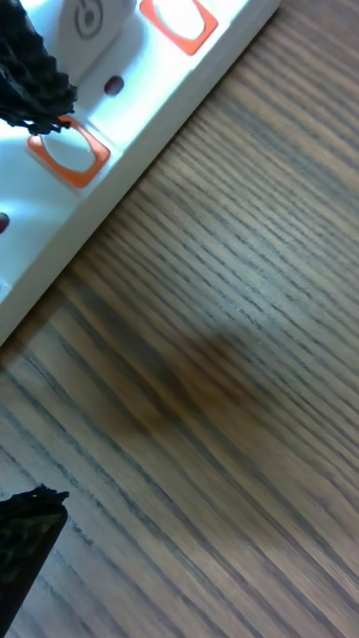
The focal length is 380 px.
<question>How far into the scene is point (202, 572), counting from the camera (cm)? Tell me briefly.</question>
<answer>Its depth is about 11.8 cm.</answer>
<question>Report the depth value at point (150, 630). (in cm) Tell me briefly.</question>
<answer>11.8 cm from the camera.</answer>
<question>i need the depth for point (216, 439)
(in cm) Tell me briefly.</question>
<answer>Approximately 12.3 cm.</answer>
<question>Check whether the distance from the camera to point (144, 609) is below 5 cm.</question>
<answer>No</answer>
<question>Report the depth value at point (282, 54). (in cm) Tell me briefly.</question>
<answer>Its depth is about 13.6 cm.</answer>
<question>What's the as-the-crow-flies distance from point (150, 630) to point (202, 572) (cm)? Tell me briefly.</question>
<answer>It's about 2.5 cm.</answer>
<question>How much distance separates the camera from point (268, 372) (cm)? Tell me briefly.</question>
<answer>Roughly 12.3 cm.</answer>
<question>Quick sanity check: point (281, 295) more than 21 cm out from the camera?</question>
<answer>No</answer>
